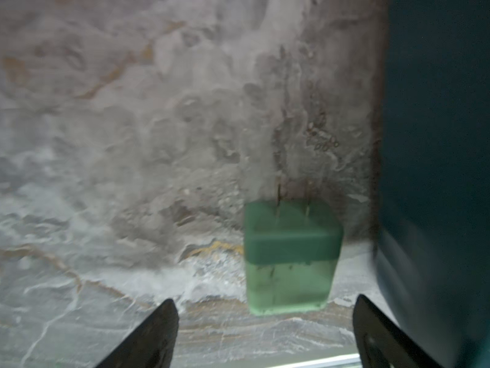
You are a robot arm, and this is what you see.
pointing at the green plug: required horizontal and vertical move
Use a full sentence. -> The horizontal and vertical correction to target the green plug is 0.9 centimeters to the right and 2.9 centimeters up.
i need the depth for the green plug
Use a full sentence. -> The scene depth at the green plug is 8.2 centimeters.
